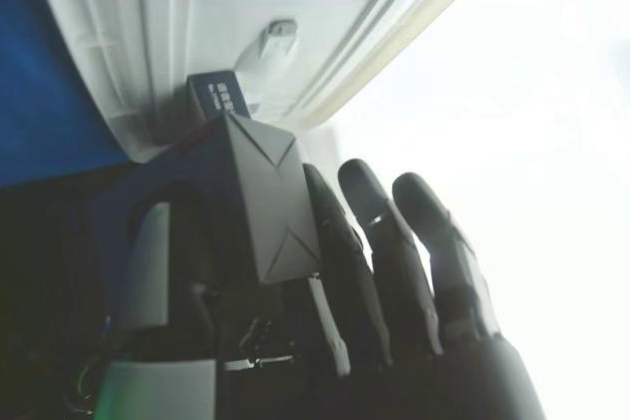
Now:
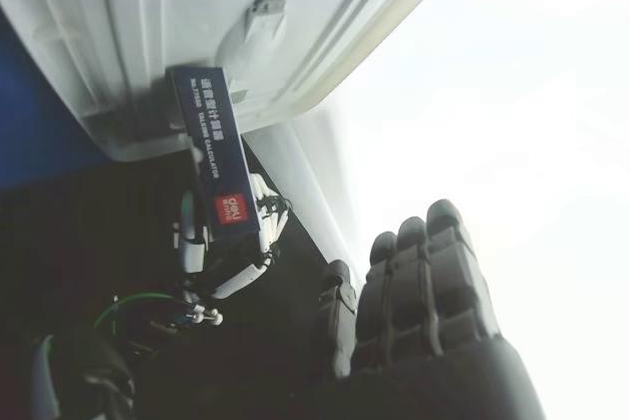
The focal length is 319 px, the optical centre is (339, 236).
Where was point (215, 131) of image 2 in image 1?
moved
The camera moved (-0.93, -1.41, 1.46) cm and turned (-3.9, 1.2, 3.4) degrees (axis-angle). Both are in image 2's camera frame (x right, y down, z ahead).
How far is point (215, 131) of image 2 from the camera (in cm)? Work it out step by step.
Match in image 1: it moved, so can't triangulate
Estimated depth ≈ 22.9 cm
